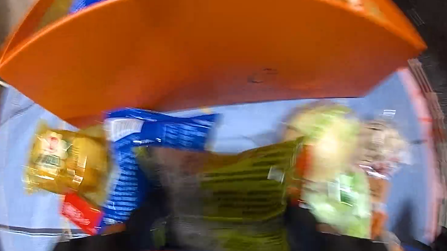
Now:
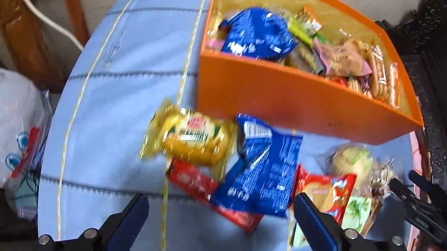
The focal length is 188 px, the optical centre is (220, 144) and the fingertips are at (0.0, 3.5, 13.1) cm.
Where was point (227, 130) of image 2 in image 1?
[96, 140]
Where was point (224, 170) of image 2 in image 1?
[107, 194]
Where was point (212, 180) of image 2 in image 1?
[98, 208]
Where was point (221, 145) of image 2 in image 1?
[85, 163]
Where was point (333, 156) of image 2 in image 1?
[282, 131]
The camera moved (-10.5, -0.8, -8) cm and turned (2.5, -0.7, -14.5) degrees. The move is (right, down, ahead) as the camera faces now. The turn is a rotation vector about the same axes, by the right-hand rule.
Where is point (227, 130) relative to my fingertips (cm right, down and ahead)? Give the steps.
Match in image 1: (96, 140)
Lens distortion: too large to triangulate
Estimated depth ≈ 20.3 cm
Right of the camera = (x - centre x) × depth / focal length = (227 - 220) × 20.3 / 188 = 0.8 cm
Down from the camera = (y - centre y) × depth / focal length = (130 - 144) × 20.3 / 188 = -1.5 cm
From the fingertips = (right, down, depth) - fingertips = (0.8, -1.5, 20.3) - (0.0, 3.5, 13.1) = (0.8, -5.0, 7.2) cm
If I closed now, would that point be between the fingertips? no
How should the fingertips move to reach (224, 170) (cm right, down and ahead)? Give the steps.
Match in image 1: (107, 194)
Lens distortion: too large to triangulate
Estimated depth ≈ 21.1 cm
Right of the camera = (x - centre x) × depth / focal length = (224 - 220) × 21.1 / 188 = 0.4 cm
Down from the camera = (y - centre y) × depth / focal length = (170 - 144) × 21.1 / 188 = 2.9 cm
From the fingertips = (right, down, depth) - fingertips = (0.4, 2.9, 21.1) - (0.0, 3.5, 13.1) = (0.4, -0.6, 8.0) cm
If I closed now, would that point be between the fingertips? no
